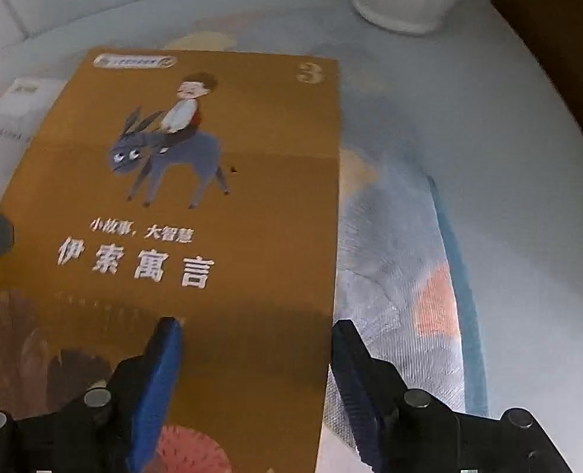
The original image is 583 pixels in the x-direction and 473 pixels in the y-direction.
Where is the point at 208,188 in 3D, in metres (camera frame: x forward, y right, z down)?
(0.148, -0.034, -0.020)

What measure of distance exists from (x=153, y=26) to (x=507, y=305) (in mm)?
310

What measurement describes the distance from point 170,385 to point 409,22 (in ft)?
0.819

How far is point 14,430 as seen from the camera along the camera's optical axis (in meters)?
0.055

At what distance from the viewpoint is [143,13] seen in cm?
26.2

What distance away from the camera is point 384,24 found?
0.727 ft

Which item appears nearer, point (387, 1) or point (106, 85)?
point (106, 85)

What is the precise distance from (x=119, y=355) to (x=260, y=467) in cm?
6.3

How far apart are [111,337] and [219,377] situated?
43 millimetres

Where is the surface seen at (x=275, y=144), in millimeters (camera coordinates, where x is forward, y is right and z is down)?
(161, -7, -42)

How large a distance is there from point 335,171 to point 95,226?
0.105 m

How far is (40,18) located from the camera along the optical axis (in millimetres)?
260

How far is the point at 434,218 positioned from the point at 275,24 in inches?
7.14

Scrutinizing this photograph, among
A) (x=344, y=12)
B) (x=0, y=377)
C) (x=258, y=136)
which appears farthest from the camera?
(x=344, y=12)

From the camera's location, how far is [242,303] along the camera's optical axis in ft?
0.413

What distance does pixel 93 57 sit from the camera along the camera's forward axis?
0.191 meters

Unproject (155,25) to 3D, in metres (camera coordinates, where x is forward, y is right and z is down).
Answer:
(0.248, -0.107, -0.175)

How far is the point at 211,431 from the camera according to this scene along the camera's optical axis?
0.344 feet

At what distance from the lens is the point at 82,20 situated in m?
0.274

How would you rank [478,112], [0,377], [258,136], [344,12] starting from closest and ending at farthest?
[0,377] → [258,136] → [478,112] → [344,12]

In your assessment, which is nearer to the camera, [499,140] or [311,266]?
[311,266]

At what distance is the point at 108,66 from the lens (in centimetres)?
18.7

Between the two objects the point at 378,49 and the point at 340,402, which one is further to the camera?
the point at 378,49
